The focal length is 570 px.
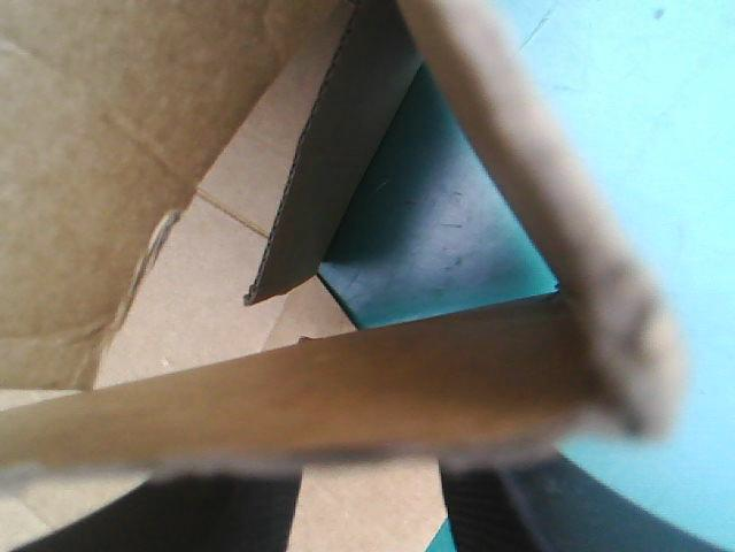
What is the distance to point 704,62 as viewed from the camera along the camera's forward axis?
0.633ft

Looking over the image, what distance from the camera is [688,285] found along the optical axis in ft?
0.645

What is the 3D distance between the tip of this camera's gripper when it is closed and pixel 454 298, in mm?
105

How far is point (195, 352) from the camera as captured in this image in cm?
25.5

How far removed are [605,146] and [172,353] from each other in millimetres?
200

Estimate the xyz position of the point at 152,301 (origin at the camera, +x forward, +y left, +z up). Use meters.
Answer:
(0.261, 0.098, -0.024)

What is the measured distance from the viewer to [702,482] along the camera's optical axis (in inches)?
7.75

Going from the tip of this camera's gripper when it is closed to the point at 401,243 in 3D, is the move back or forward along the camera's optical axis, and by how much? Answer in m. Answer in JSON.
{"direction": "forward", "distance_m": 0.104}

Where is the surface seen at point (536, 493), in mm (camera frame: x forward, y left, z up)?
(72, -21, -31)

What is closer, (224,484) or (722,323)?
(224,484)

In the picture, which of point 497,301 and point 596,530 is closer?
point 596,530

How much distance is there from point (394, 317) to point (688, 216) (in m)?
0.111

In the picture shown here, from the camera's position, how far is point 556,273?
209 mm

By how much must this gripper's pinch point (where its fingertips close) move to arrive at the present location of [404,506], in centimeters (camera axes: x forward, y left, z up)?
(10.6, -1.4, -7.1)

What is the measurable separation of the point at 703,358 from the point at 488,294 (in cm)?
7.4

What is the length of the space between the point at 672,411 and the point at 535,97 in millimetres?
121

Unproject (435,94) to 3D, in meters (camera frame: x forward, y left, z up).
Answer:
(0.220, -0.027, 0.060)

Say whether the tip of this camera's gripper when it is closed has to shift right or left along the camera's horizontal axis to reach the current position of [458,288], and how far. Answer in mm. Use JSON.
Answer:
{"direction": "right", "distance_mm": 35}

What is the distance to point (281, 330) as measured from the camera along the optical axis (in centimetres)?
24.2

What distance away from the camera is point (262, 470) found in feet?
0.263

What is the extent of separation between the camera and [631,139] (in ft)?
0.658

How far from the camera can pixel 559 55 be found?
207 millimetres

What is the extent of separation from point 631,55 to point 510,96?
4.2cm

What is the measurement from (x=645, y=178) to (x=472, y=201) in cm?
6.0

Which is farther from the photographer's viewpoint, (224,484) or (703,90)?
(703,90)
